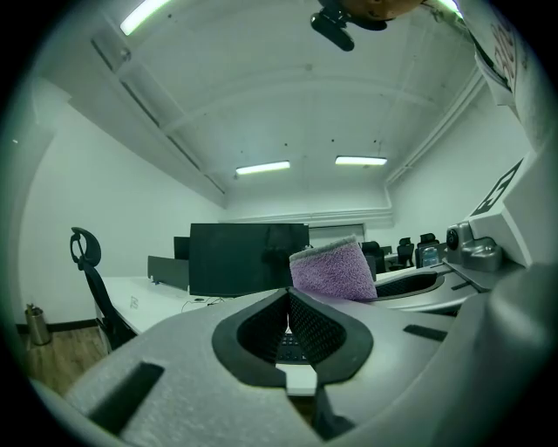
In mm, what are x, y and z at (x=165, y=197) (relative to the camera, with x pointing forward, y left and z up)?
(2010, 2277, 488)

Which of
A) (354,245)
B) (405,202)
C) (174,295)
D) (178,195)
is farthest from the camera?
(405,202)

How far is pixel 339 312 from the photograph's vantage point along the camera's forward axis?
2.46 inches

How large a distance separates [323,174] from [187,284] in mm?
3907

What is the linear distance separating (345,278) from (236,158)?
367.5 cm

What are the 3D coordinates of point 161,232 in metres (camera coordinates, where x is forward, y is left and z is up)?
(1.877, 2.200, -0.172)

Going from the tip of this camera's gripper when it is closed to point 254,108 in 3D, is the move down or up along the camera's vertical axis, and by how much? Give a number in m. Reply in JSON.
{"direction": "up", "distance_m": 2.113}

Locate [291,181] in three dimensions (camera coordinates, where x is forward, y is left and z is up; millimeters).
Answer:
(3844, -232, 1259)

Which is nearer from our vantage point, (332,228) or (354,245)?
(354,245)

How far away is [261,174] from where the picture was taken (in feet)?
12.17

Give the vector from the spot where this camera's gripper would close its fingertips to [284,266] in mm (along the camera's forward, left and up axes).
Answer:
(523, 4, -162)

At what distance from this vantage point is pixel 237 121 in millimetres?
2133

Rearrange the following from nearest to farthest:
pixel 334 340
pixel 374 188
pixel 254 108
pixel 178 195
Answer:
pixel 334 340
pixel 254 108
pixel 178 195
pixel 374 188

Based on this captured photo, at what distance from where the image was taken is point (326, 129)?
2.32 meters

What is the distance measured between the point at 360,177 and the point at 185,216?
4.72 m

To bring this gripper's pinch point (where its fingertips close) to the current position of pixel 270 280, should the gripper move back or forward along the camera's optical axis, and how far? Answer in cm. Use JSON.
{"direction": "forward", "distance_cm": 50.0}

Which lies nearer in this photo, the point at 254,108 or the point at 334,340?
the point at 334,340

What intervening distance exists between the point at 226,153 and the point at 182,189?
4.412ft

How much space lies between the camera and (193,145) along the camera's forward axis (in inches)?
98.96

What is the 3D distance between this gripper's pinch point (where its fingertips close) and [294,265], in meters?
0.02

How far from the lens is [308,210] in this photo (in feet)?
11.91

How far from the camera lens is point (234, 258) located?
60.4 cm

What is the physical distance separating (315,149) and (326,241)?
97.15 inches

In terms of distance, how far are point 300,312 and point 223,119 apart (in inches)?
121.36

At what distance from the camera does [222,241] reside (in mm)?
609

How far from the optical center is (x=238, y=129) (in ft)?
7.56

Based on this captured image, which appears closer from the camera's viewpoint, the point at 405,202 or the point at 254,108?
the point at 254,108
